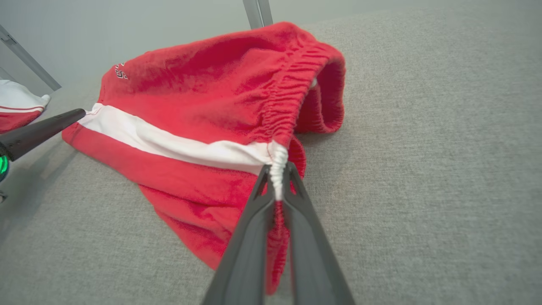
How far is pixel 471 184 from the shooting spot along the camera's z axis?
11.5 centimetres

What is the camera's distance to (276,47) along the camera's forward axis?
0.422 ft

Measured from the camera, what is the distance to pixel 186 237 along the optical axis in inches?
5.44

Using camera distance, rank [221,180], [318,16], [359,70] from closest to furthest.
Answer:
[221,180]
[359,70]
[318,16]

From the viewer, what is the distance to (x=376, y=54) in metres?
0.21

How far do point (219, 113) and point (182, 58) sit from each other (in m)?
0.07

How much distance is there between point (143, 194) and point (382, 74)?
0.23 meters

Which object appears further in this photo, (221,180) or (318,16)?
(318,16)

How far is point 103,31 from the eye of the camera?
0.72 meters

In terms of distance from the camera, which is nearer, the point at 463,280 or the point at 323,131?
the point at 463,280

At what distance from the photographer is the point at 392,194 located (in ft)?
0.41

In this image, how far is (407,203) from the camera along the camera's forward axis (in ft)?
0.39

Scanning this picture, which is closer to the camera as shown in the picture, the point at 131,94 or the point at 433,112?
the point at 433,112

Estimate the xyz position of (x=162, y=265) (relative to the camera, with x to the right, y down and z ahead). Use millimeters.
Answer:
(-69, 73, 133)

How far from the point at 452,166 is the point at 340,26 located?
0.25 m

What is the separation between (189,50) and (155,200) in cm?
12.0

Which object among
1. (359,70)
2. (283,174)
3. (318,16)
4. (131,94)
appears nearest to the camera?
(283,174)

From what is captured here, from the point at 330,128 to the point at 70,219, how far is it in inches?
9.13

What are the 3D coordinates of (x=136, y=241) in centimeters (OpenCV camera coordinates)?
(-9.6, 6.3, 14.7)

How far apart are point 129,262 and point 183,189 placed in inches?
2.36

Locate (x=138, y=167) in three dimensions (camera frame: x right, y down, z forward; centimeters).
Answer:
(-11.4, 1.3, 17.8)

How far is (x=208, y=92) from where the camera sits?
174mm

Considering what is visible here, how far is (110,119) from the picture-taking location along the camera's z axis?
221 millimetres
